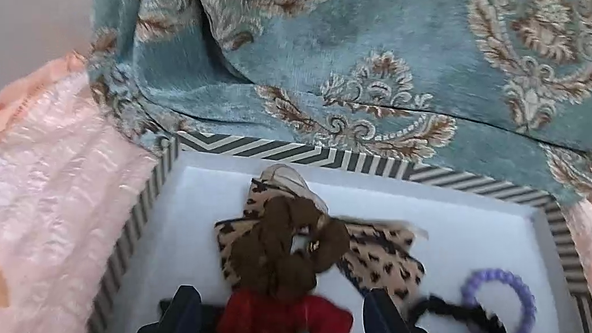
Input: Which of these is closer to the viewer: the black scrunchie at (437, 306) or the red bow?
Output: red bow
Input: Work out how far the brown scrunchie at (264, 262) is from the camera's viewpoint. I need it in millimeters. Just the number.
Output: 184
Input: How wide is the brown scrunchie at (264, 262), for grasping purposes? I need it in millimeters. Just the number.
Output: 44
